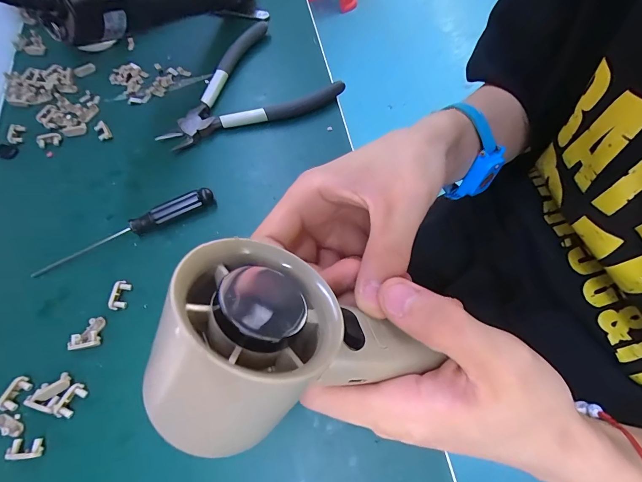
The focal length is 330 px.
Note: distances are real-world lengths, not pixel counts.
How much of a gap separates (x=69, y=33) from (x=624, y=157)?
0.351 m

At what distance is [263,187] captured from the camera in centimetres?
24.9

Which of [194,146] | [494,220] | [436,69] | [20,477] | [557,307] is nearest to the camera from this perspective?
[20,477]

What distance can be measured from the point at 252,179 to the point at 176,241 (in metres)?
0.072

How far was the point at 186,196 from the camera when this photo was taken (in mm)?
237

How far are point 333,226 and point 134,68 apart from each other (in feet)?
0.856

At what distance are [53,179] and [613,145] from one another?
1.308 ft

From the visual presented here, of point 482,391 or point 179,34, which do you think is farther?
point 179,34

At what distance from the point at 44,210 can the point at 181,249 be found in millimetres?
118

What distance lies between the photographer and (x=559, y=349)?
295 millimetres

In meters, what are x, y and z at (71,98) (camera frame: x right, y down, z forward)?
(-0.226, -0.130, 0.300)

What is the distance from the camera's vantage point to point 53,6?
19.0 cm

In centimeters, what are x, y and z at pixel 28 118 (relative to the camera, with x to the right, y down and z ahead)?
(-25.4, -10.7, 28.8)

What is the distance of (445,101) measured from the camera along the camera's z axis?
72.37 inches

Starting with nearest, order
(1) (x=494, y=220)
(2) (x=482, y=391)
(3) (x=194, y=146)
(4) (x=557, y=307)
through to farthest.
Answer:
(2) (x=482, y=391), (3) (x=194, y=146), (4) (x=557, y=307), (1) (x=494, y=220)

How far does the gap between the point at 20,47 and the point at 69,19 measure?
20.3cm

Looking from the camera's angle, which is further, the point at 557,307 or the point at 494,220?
the point at 494,220

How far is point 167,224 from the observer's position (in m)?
0.240

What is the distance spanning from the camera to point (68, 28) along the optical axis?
0.204 m

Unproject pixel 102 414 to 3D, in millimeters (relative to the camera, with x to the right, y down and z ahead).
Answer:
(-130, 103, 197)

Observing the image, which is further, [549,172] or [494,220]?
[494,220]

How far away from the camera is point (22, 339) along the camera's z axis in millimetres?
216

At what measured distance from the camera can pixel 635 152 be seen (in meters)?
0.197
